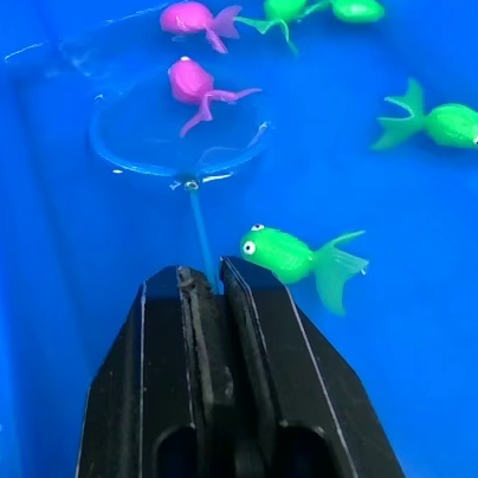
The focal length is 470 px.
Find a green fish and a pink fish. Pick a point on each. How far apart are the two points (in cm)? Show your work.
Green fish: pixel (272, 249), depth: about 14.6 cm
Pink fish: pixel (182, 18), depth: about 20.4 cm
Difference in the image plane: about 10.5 cm
Depth difference = 20.4 - 14.6 = 5.8 cm
Total distance = sqrt(difference in the image plane^2 + depth difference^2) = sqrt(10.5^2 + 5.8^2) = 12.0 cm
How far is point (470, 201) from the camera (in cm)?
16.6
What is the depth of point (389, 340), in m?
0.14
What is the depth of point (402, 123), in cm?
18.2
